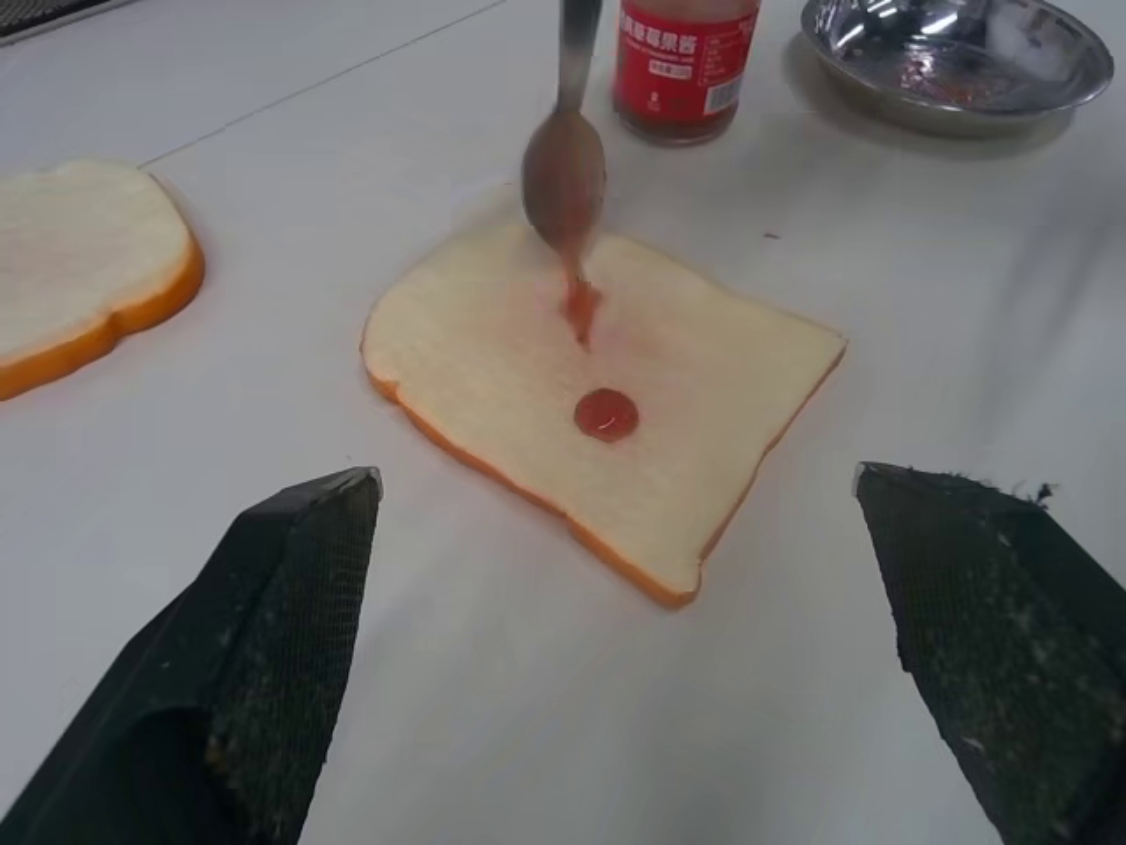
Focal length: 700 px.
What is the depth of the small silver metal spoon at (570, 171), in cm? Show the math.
Real span ~ 2.6 cm
Edges: (521, 171), (606, 171)
Span in the image = 606 - 521 = 85 px
Depth = focal length * real span / span in the image = 700 * 2.6 / 85 = 21.4 cm
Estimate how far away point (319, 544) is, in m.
0.079
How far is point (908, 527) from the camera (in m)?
0.088
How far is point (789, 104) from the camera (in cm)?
33.2
